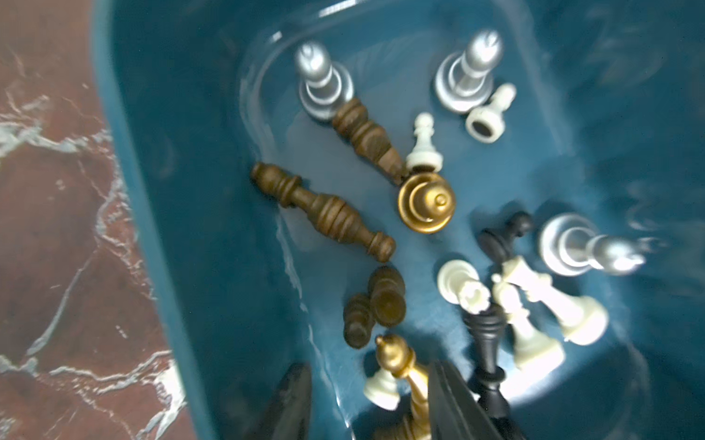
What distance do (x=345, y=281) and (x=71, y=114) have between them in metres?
0.153

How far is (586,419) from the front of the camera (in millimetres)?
139

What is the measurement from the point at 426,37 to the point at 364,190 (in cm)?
7.2

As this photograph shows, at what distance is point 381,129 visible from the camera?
0.129 m

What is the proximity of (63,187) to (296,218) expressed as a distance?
0.117 m

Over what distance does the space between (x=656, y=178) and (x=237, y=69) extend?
177 mm

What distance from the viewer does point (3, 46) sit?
6.26 inches

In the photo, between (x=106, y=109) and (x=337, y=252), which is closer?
(x=106, y=109)

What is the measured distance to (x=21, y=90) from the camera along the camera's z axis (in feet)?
0.522

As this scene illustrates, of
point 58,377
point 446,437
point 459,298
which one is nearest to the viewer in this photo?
point 446,437

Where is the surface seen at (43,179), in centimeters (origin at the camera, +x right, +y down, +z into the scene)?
(-15.0, -1.9, 16.0)

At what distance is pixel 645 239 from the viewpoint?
129mm

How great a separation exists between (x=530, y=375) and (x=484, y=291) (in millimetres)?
46

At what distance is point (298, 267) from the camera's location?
146 millimetres

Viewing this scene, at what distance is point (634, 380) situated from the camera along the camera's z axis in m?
0.136

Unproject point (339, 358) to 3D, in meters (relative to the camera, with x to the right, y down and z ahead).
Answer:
(-0.005, 0.058, 0.147)

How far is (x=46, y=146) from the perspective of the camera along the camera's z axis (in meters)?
0.159

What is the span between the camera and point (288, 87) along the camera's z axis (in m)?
0.143

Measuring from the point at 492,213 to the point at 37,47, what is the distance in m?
0.232

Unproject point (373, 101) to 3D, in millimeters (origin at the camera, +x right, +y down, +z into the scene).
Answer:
(10, -51, 141)

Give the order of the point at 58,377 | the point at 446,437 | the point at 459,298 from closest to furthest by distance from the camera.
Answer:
the point at 446,437 < the point at 459,298 < the point at 58,377

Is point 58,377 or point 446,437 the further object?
point 58,377
